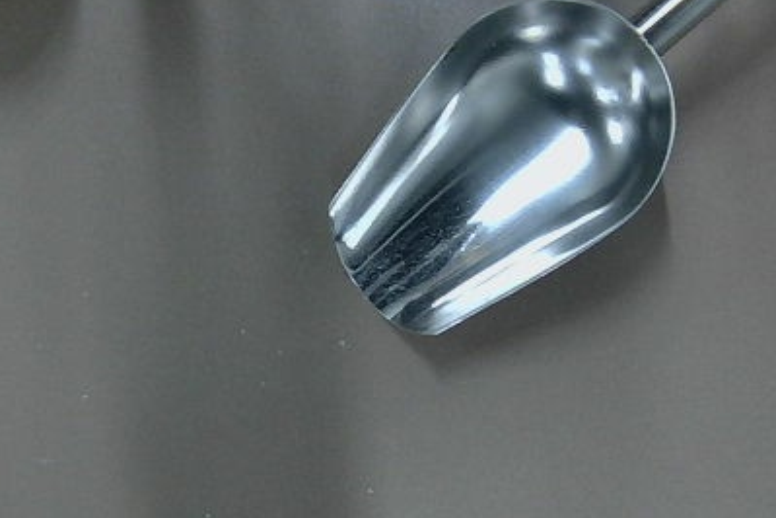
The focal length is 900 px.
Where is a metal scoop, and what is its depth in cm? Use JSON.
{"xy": [531, 143], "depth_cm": 35.2}
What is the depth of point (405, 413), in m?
0.38
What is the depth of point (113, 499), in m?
0.39
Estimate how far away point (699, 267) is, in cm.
37.1
